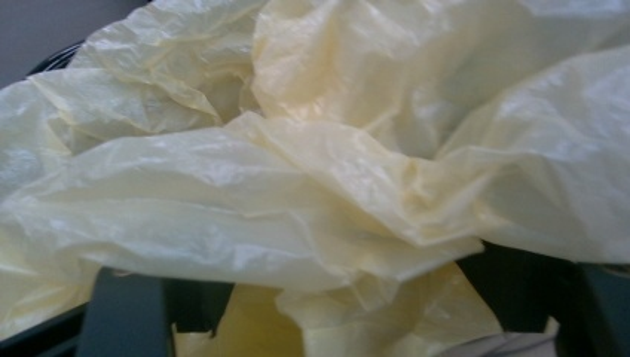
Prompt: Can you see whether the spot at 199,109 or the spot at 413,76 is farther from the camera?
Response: spot at 199,109

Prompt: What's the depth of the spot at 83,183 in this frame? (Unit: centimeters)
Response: 6.8

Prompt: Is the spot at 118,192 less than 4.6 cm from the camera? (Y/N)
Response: N.

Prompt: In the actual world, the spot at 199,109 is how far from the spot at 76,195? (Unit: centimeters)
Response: 6.3

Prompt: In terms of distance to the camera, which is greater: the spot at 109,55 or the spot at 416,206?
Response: spot at 109,55

